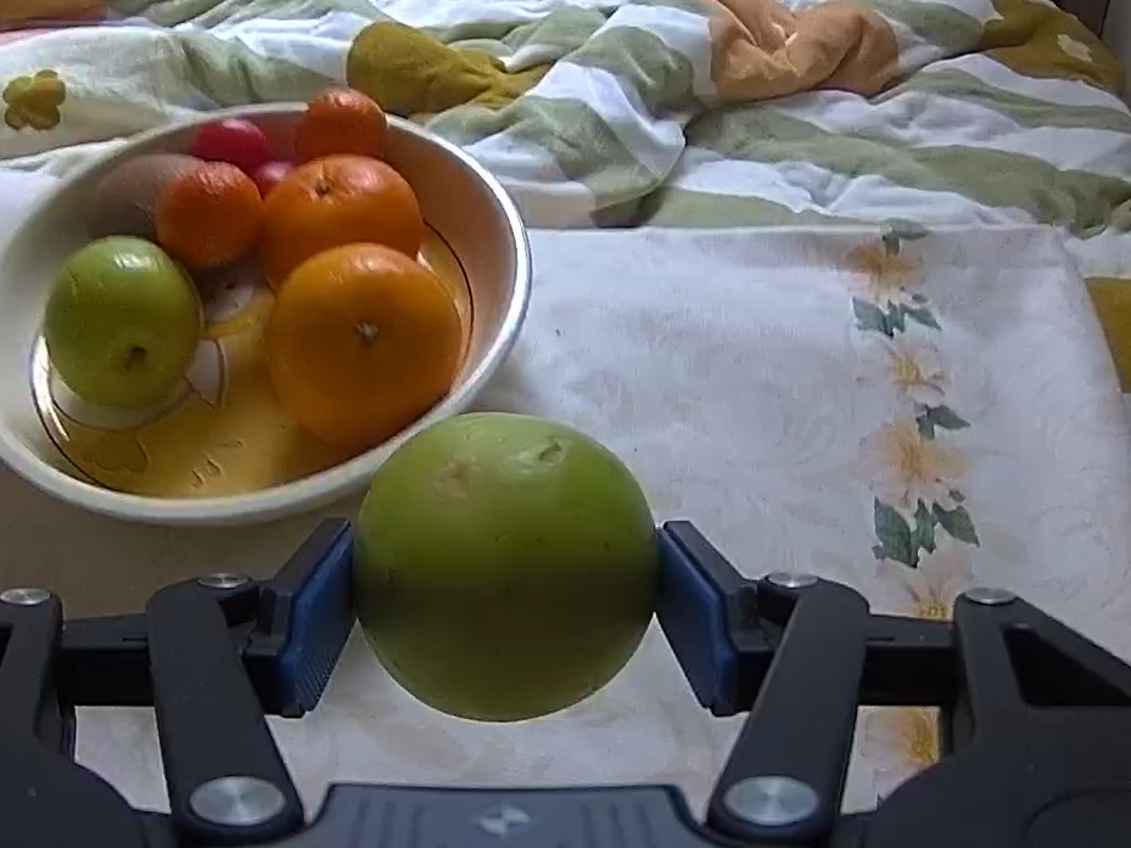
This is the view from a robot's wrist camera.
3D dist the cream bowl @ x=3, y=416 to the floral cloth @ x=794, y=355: 267 millimeters
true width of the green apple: 42 millimeters
